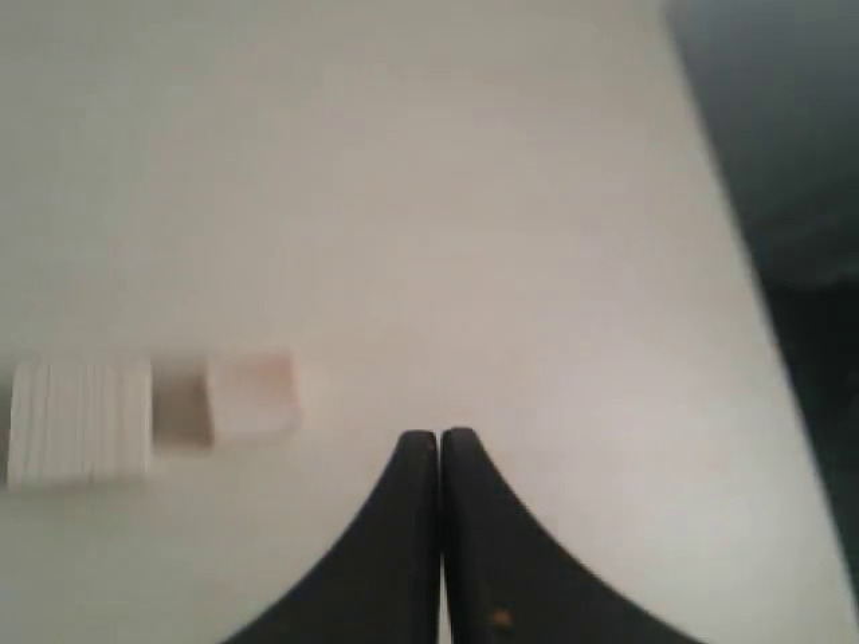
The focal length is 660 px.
Measured at the fingertips, my distance to the smaller cube located at (251, 397) is 18.8 centimeters.
The approach-axis offset between the TCP and the larger cube located at (81, 420) is 13.8 centimeters.
The horizontal offset in the image from the tool tip to the larger cube located at (81, 420) is 14.1 centimeters to the left.
